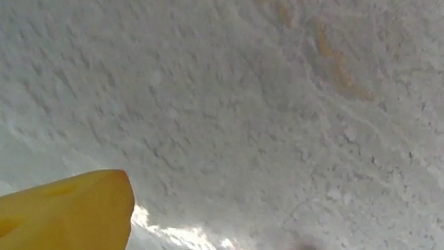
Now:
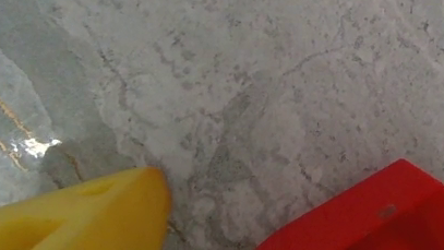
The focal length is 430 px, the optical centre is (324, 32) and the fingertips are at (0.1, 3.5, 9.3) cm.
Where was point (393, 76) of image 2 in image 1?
[358, 202]
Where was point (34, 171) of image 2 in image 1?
out of view
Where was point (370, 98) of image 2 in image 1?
[346, 222]
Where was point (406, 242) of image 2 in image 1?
out of view
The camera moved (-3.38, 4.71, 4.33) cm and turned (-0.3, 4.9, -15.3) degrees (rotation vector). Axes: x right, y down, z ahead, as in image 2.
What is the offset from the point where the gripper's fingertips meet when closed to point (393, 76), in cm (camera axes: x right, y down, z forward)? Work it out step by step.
Same point in image 1: (358, 202)
Lens distortion: small
Corrected for the turn = (358, 202) rotated by (0.3, -4.9, 15.3) degrees = (276, 198)
Shift in y = 198 - 76 = 122 px
Pixels from centre = 198 - 32 = 166 px
Depth = (focal length · move down - pixels from centre · move ahead) / shift = (430 · 4.71 - 166 · 4.33) / 122 = (2025.3 - 718.78) / 122 = 1306.52 / 122 = 10.7 cm
Right of the camera = (x - centre x) · depth / focal length = (393 - 324) · 10.7 / 430 = 1.7 cm
Down from the camera = (y - centre y) · depth / focal length = (76 - 32) · 10.7 / 430 = 1.1 cm
Offset = (right, down, depth) - fingertips = (1.7, 1.1, 10.7) - (0.1, 3.5, 9.3) = (1.6, -2.4, 1.4) cm
Between the fingers? no
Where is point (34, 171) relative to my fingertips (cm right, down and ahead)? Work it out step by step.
Same point in image 1: out of view, so can't triangulate
Estimated depth ≈ 8.7 cm
Right of the camera = (x - centre x) · depth / focal length = (34 - 324) · 8.7 / 430 = -5.9 cm
Down from the camera = (y - centre y) · depth / focal length = (171 - 32) · 8.7 / 430 = 2.8 cm
Offset = (right, down, depth) - fingertips = (-5.9, 2.8, 8.7) - (0.1, 3.5, 9.3) = (-6.0, -0.7, -0.6) cm
Between the fingers? no
